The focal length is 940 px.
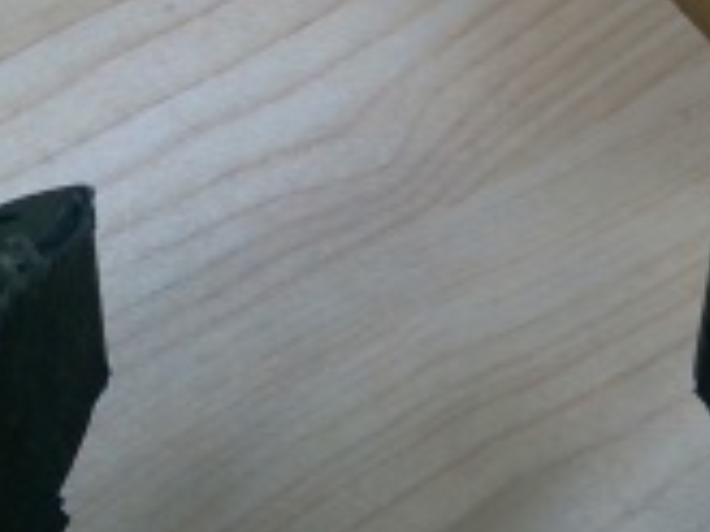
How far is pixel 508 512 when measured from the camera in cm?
12.1

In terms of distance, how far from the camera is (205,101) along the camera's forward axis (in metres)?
0.142

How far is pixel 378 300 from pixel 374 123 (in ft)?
0.095

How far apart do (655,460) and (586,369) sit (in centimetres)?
1.5

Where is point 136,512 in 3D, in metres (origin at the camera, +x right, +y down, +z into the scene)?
(-0.028, 0.031, 0.117)

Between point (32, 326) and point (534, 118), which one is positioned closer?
point (32, 326)

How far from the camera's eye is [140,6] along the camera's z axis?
0.149m

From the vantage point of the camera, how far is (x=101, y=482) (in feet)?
0.389

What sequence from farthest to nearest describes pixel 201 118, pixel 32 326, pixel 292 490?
pixel 201 118 > pixel 292 490 > pixel 32 326

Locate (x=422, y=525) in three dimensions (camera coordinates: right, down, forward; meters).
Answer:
(0.008, 0.033, 0.120)

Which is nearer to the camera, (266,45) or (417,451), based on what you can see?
(417,451)

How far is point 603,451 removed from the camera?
0.412 feet

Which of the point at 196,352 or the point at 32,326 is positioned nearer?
the point at 32,326

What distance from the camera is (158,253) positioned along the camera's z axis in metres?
0.132

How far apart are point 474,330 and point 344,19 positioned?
5.6 cm

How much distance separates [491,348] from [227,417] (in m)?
0.037

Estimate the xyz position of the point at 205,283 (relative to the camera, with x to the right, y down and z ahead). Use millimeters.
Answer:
(-21, 2, 130)

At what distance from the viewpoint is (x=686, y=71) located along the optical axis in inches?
5.99

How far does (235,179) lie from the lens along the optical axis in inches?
5.41

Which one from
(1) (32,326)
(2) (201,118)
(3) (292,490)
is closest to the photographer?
(1) (32,326)

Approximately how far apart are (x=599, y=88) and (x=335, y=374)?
0.209ft

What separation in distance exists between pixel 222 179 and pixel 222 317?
0.022 m

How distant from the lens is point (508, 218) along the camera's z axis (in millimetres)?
138
